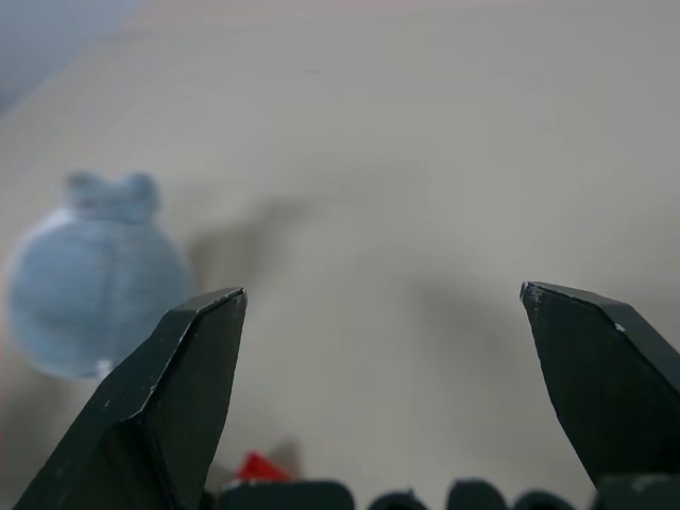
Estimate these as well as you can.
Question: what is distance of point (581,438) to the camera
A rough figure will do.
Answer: 78 mm.

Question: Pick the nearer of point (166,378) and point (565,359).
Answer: Point (166,378).

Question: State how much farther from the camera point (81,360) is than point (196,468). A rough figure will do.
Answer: 115 mm.

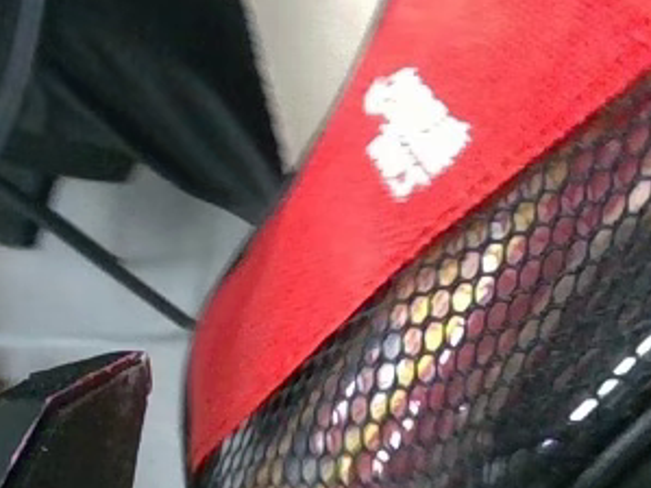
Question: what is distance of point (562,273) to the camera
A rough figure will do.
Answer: 96 mm.

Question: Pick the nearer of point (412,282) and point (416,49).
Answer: Point (412,282).

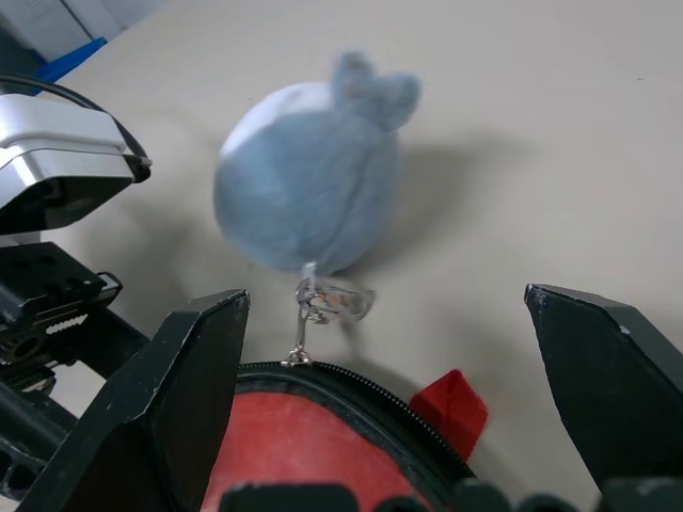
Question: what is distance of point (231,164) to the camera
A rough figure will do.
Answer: 163 mm.

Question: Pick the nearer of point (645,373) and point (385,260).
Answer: Point (645,373).

